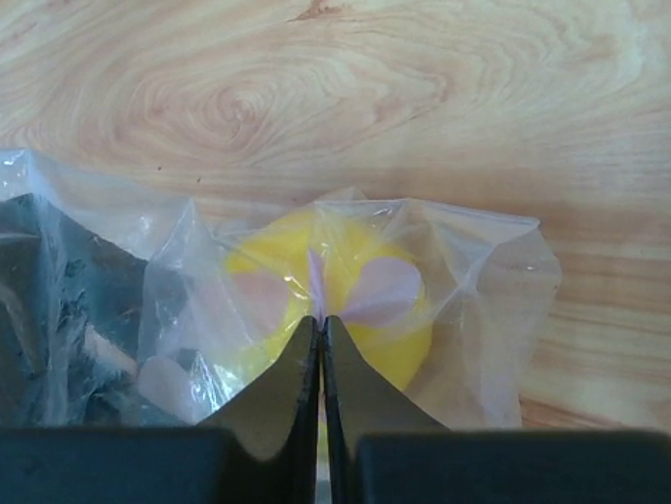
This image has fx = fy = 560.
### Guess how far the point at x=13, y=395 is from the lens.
158 mm

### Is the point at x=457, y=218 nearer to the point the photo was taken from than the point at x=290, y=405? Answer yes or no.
No

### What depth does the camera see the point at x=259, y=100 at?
249 mm

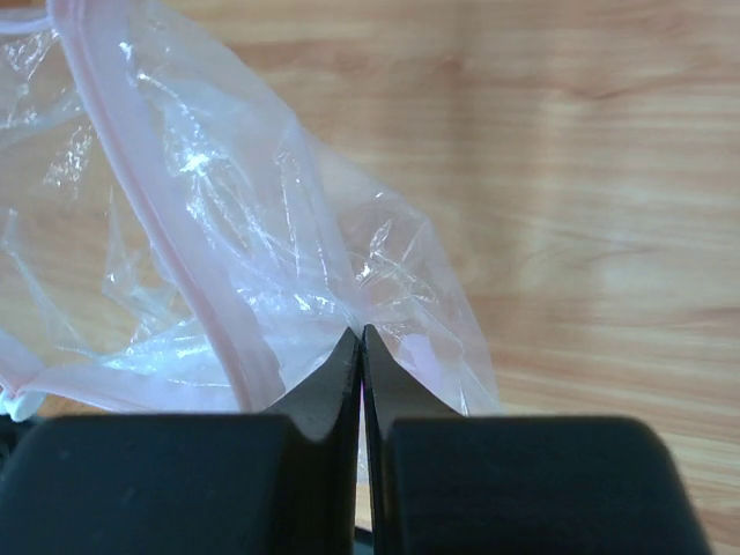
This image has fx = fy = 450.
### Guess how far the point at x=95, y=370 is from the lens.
322 mm

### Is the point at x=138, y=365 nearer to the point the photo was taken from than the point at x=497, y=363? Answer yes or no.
No

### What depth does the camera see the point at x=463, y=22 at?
196 mm

